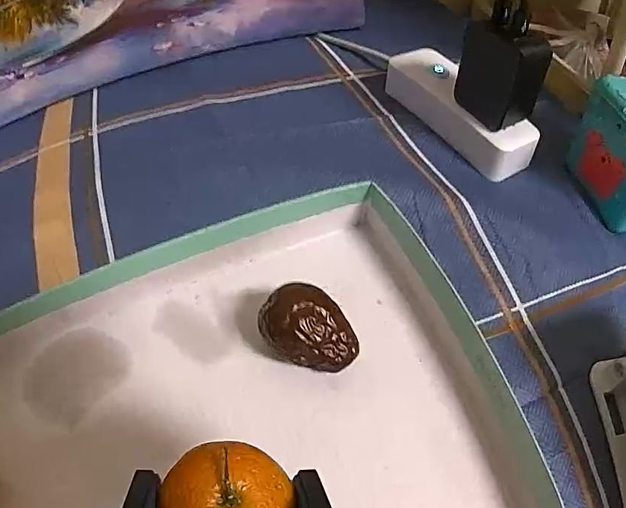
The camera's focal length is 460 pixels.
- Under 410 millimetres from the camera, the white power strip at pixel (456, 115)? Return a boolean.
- true
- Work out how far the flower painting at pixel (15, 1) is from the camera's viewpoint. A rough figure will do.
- The distance from the camera to the flower painting at pixel (15, 1) is 11 inches.
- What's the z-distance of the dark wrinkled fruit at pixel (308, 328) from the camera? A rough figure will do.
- The distance between the lens and the dark wrinkled fruit at pixel (308, 328) is 7 inches.
